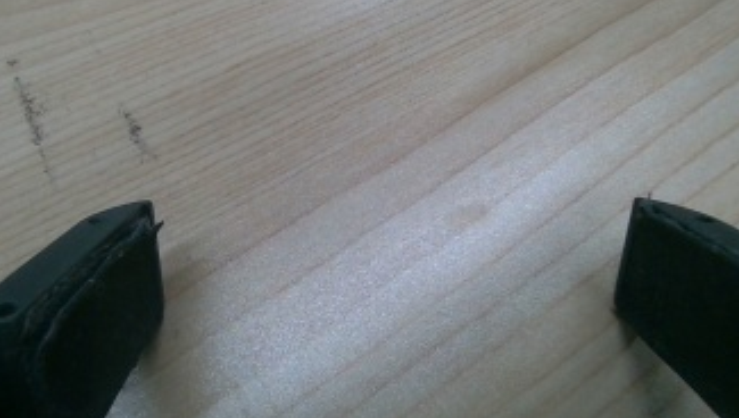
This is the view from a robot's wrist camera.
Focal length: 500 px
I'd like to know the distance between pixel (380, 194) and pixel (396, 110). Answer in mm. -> 23mm.
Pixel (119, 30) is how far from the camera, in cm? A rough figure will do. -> 12cm.
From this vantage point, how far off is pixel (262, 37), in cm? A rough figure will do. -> 13cm.
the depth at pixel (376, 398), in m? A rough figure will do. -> 0.09m.
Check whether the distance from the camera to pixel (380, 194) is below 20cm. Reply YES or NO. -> YES.
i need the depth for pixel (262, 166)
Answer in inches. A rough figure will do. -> 4in.
